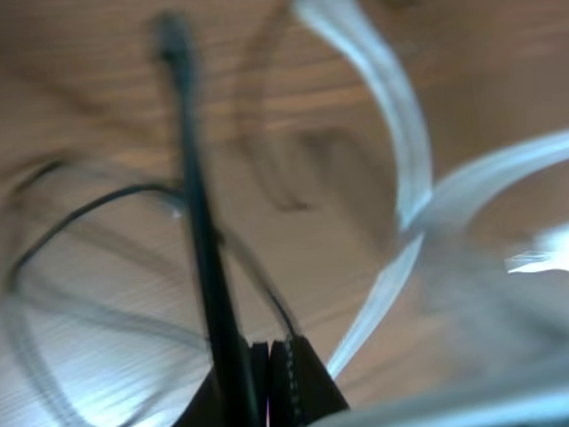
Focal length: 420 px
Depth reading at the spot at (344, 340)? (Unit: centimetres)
37.4 cm
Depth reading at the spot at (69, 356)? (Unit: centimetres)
26.1 cm
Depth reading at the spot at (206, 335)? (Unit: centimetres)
30.7 cm
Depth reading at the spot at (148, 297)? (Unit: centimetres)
28.9 cm
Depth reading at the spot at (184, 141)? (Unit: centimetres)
30.8 cm
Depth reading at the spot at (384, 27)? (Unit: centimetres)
42.2 cm
